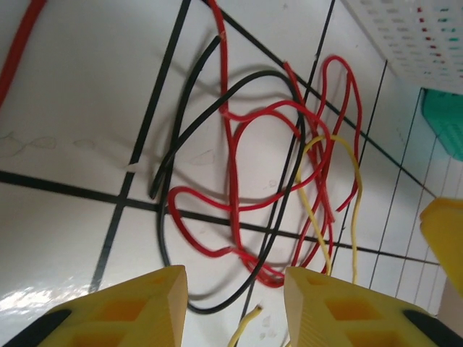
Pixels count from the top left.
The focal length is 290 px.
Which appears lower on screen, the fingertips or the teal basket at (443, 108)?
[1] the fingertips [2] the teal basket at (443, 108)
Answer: 1
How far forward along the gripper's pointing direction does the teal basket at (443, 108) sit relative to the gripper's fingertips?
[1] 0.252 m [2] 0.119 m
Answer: 1
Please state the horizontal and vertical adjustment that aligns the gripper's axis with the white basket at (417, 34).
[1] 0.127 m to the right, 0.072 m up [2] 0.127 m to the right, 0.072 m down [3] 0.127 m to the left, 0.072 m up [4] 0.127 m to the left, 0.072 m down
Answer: 1
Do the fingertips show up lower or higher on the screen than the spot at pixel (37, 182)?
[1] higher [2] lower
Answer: 2
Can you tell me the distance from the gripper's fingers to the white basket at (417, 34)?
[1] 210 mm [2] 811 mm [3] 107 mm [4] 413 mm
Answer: 1
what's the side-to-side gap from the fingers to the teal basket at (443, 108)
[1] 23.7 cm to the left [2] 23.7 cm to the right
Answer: 2
